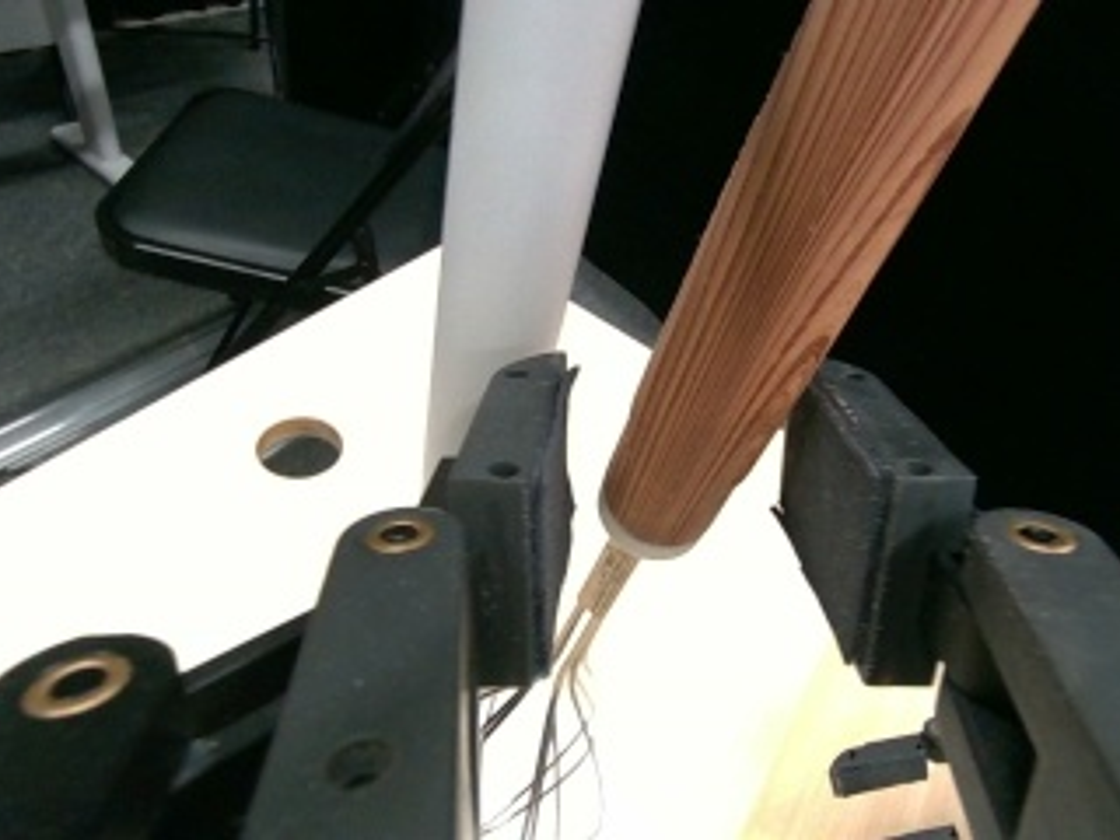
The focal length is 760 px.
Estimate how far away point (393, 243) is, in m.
1.028
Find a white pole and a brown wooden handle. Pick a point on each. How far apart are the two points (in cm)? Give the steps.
White pole: at (544, 47), depth ≈ 8.1 cm
Brown wooden handle: at (894, 61), depth ≈ 7.2 cm
Gap across the image ≈ 3.5 cm
Depth gap = 8.1 - 7.2 = 0.9 cm
Straight-line distance = sqrt(gap across the image^2 + depth gap^2) = sqrt(3.5^2 + 0.9^2) = 3.6 cm
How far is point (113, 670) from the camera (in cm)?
5.8
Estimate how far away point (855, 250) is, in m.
0.083
